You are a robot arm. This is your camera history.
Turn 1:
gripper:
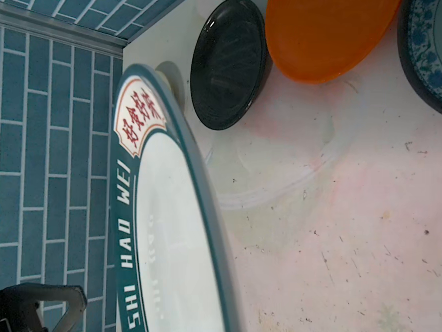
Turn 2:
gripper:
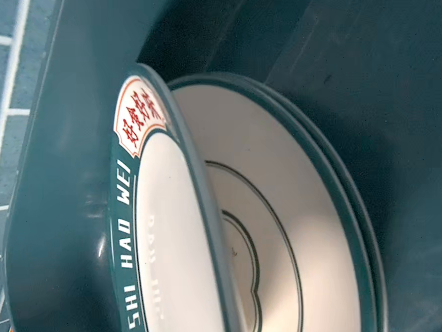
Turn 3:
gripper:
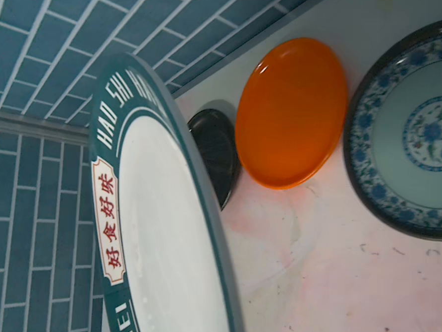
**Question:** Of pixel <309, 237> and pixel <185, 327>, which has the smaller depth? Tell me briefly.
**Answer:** Between pixel <309, 237> and pixel <185, 327>, the one more in the foreground is pixel <185, 327>.

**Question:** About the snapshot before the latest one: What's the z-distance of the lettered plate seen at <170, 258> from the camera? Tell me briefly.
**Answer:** In camera coordinates, the lettered plate seen at <170, 258> has a depth of 17.7 cm.

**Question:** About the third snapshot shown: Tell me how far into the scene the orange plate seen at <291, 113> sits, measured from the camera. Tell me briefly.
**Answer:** The orange plate seen at <291, 113> appears at a camera distance of 36.2 cm.

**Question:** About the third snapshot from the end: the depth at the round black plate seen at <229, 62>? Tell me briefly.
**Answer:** The range from the camera to the round black plate seen at <229, 62> is 42.7 cm.

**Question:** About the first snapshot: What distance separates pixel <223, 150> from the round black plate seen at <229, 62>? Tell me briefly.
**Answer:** The 3D distance between pixel <223, 150> and the round black plate seen at <229, 62> comes to 10.5 cm.

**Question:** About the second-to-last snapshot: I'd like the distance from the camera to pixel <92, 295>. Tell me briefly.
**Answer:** Pixel <92, 295> sits 26.4 cm from the camera.

